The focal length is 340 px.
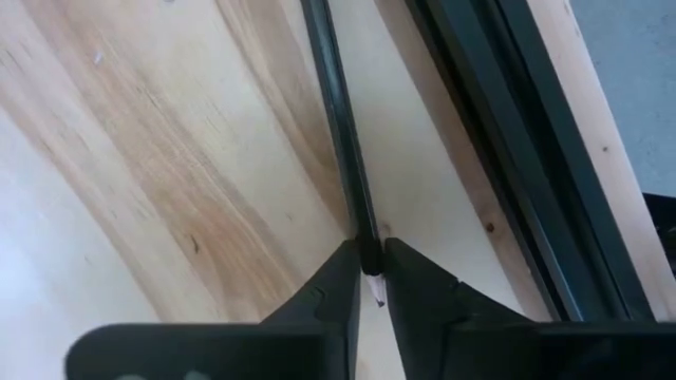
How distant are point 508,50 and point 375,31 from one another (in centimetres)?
3.6

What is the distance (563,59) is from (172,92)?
0.112 m

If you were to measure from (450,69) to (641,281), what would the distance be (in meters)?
0.093

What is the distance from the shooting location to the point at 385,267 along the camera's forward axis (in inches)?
4.08

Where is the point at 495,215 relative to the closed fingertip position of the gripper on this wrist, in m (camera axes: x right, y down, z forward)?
(0.040, -0.010, 0.000)

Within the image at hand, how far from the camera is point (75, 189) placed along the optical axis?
0.100 meters

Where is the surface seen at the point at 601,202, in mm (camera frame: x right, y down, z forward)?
(76, 4, 98)

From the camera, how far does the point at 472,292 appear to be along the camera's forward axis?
7.1 cm

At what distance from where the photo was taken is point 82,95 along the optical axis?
9.6 cm

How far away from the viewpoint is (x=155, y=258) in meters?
0.104

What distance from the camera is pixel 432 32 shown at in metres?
0.096

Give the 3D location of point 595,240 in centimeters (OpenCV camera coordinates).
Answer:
(7.7, 1.5, 10.1)

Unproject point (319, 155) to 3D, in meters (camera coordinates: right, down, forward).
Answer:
(-0.005, -0.010, 0.103)

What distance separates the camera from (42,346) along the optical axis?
0.106 m

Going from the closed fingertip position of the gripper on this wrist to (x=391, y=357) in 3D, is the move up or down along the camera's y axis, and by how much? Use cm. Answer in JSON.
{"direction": "down", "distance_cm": 3.7}

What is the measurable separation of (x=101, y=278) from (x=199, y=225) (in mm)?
34

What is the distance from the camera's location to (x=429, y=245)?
11.0 cm

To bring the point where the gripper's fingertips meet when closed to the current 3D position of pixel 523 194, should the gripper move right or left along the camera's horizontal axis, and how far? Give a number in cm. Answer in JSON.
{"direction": "right", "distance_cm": 4.5}

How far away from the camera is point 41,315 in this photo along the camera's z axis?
4.11 inches

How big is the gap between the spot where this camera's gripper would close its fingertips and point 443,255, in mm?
24

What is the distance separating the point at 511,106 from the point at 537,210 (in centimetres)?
3.2

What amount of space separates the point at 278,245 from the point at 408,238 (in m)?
0.040
